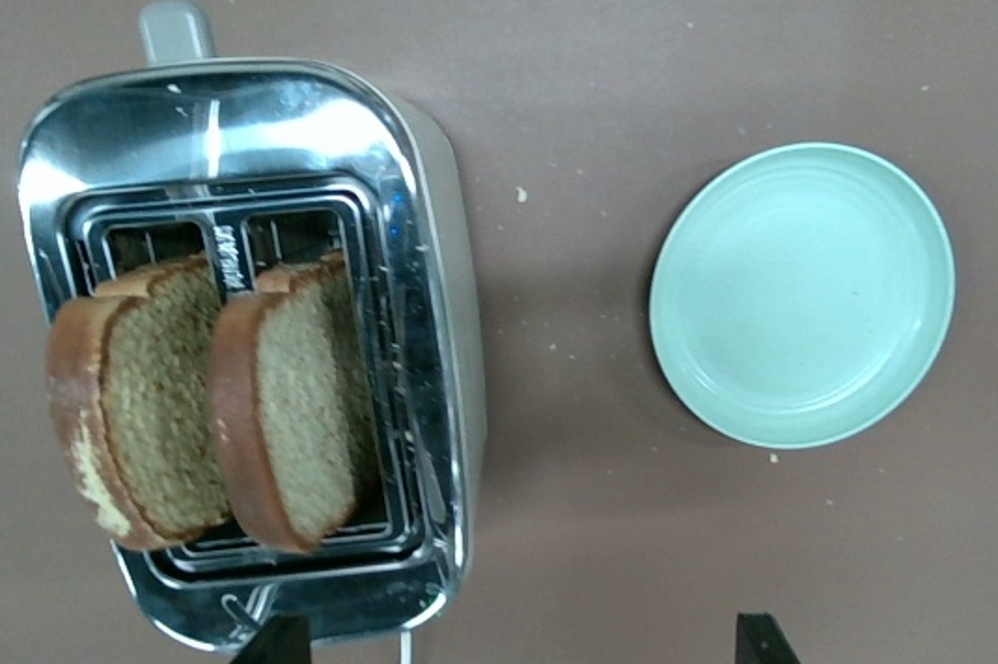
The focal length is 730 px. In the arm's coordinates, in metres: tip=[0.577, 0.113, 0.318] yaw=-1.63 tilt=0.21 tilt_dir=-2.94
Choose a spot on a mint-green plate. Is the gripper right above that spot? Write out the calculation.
Mint-green plate: at (803, 282)
Going straight down, the gripper lands at: (527, 310)
Offset right in the picture: about 0.183 m
Offset up in the picture: about 0.014 m
Picture right, in the arm's axes = (cos(yaw), sin(yaw)) = (cos(-1.63), sin(-1.63)) = (-0.059, -0.998)
Picture up, in the arm's axes = (-sin(yaw), cos(yaw)) = (0.998, -0.059)
Move = offset right * picture right + offset up * picture up = 0.183 * (-0.059, -0.998) + 0.014 * (0.998, -0.059) = (0.003, -0.183) m
New position = tip + move = (0.577, 0.113) + (0.003, -0.183) = (0.580, -0.070) m
Distance to move = sqrt(0.003^2 + (-0.183)^2) = 0.183 m
Lined up (within 0.02 m)? 0.183 >= 0.02, so no
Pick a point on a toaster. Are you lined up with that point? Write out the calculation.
Toaster: at (252, 163)
Going straight down, the gripper lands at: (527, 310)
Offset right in the picture: about -0.098 m
Offset up in the picture: about 0.100 m
Picture right, in the arm's axes = (cos(yaw), sin(yaw)) = (cos(-1.63), sin(-1.63)) = (-0.059, -0.998)
Picture up, in the arm's axes = (-sin(yaw), cos(yaw)) = (0.998, -0.059)
Move = offset right * picture right + offset up * picture up = -0.098 * (-0.059, -0.998) + 0.100 * (0.998, -0.059) = (0.106, 0.092) m
New position = tip + move = (0.577, 0.113) + (0.106, 0.092) = (0.683, 0.205) m
Distance to move = sqrt(0.106^2 + 0.092^2) = 0.140 m
Lined up (within 0.02 m)? 0.140 >= 0.02, so no
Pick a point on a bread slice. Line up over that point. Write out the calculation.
Bread slice: at (127, 349)
Going straight down, the gripper lands at: (527, 310)
Offset right in the picture: about -0.141 m
Offset up in the picture: about 0.039 m (as if seen from straight overhead; perspective puts the point's pixel below the landing spot)
Picture right, in the arm's axes = (cos(yaw), sin(yaw)) = (cos(-1.63), sin(-1.63)) = (-0.059, -0.998)
Picture up, in the arm's axes = (-sin(yaw), cos(yaw)) = (0.998, -0.059)
Move = offset right * picture right + offset up * picture up = -0.141 * (-0.059, -0.998) + 0.039 * (0.998, -0.059) = (0.047, 0.138) m
New position = tip + move = (0.577, 0.113) + (0.047, 0.138) = (0.624, 0.251) m
Distance to move = sqrt(0.047^2 + 0.138^2) = 0.146 m
Lined up before the move (within 0.02 m)? 0.146 >= 0.02, so no
